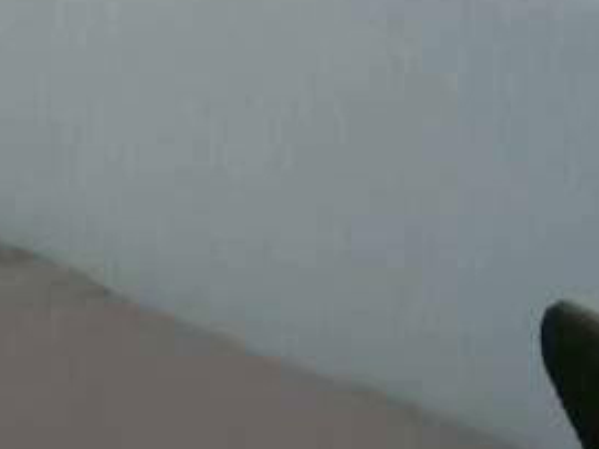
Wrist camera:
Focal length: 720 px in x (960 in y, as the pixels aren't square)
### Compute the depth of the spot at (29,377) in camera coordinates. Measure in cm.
Roughly 58.2 cm.

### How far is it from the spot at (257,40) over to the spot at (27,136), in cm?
That's roughly 27.1 cm.

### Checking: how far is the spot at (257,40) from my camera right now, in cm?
Roughly 71.8 cm.

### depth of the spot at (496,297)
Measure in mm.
Estimated at 721 mm.

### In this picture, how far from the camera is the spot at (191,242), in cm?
76.3 cm from the camera.

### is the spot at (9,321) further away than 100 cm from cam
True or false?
false

